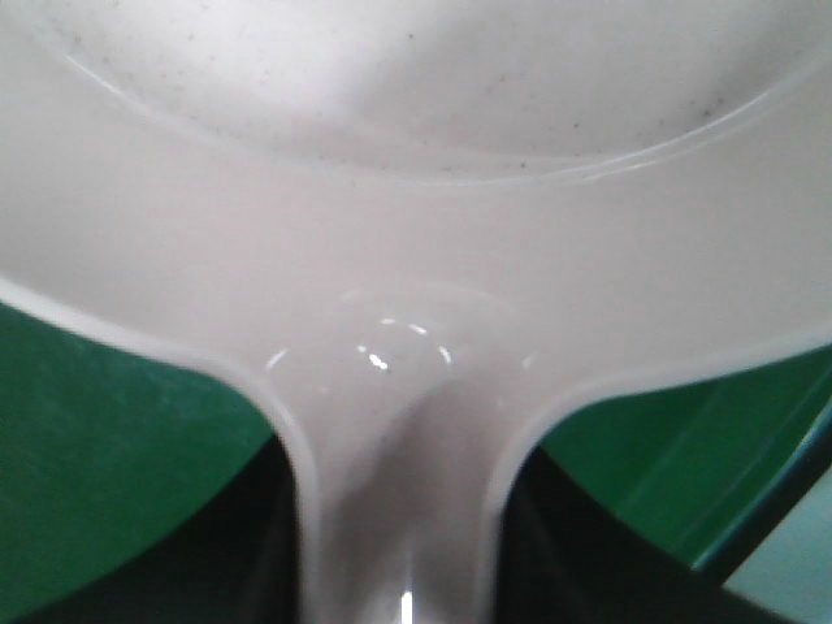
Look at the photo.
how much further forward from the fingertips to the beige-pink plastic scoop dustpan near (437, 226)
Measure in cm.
roughly 1.9 cm
